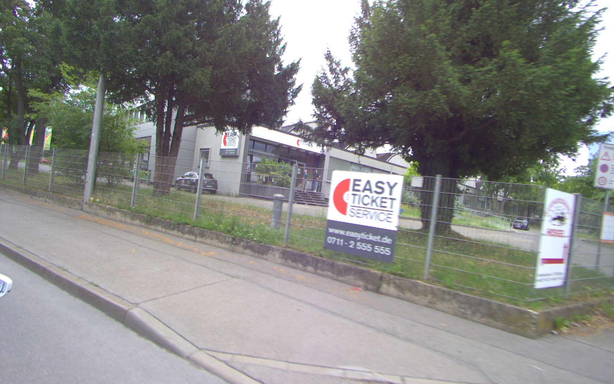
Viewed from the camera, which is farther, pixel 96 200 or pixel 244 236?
pixel 96 200

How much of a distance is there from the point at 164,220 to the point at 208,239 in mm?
1520

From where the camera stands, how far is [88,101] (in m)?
11.7

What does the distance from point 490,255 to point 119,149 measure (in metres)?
12.8

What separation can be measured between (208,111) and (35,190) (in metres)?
7.01

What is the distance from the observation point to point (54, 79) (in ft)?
52.5

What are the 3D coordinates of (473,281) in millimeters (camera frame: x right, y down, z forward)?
(2528, 1190, 4833)

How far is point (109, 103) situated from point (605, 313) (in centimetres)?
1517

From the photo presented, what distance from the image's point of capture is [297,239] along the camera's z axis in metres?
6.23

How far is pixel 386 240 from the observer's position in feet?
15.9

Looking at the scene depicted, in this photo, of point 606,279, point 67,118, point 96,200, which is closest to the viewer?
point 606,279

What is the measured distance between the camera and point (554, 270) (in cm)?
429

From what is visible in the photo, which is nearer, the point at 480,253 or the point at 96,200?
the point at 480,253

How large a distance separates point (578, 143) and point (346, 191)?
6.23m

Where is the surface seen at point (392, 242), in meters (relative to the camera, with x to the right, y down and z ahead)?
(1.29, 0.61, 4.81)

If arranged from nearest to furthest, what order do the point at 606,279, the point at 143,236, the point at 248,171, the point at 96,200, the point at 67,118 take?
the point at 606,279
the point at 143,236
the point at 96,200
the point at 67,118
the point at 248,171

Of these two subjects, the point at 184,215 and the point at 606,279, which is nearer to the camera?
the point at 606,279

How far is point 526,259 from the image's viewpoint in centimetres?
735

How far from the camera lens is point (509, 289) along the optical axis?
4460mm

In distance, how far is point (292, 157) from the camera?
3216cm

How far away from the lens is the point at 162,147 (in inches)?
432

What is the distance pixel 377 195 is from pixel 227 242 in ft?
10.2

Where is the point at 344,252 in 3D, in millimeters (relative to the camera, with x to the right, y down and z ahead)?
(599, 836, 5227)
